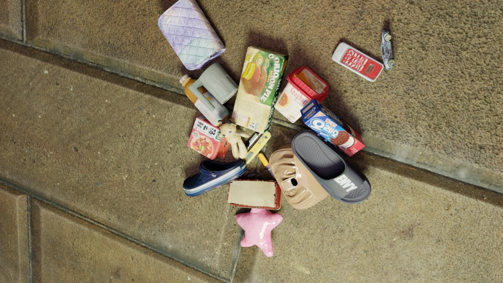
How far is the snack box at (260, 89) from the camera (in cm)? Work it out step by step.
Edge pixels: (268, 50), (247, 128)
Physical size ≈ 24.2 cm
Size in the image = √((268 − 247)² + (128 − 50)²) = 81 px
Focal length ≈ 360 px
Depth = focal length × physical size ÷ size in the image = 360 × 24.2 ÷ 81 = 107.6 cm
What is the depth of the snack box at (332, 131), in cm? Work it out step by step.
Edge pixels: (304, 106), (359, 150)
Physical size ≈ 19.3 cm
Size in the image = √((359 − 304)² + (150 − 106)²) = 70 px
Depth = focal length × physical size ÷ size in the image = 360 × 19.3 ÷ 70 = 99.3 cm
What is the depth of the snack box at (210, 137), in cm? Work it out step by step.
Edge pixels: (192, 129), (227, 149)
Physical size ≈ 13.5 cm
Size in the image = √((227 − 192)² + (149 − 129)²) = 40 px
Depth = focal length × physical size ÷ size in the image = 360 × 13.5 ÷ 40 = 121.5 cm
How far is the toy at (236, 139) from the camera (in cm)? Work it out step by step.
Edge pixels: (221, 121), (243, 158)
Physical size ≈ 13.6 cm
Size in the image = √((243 − 221)² + (158 − 121)²) = 43 px
Depth = focal length × physical size ÷ size in the image = 360 × 13.6 ÷ 43 = 113.9 cm
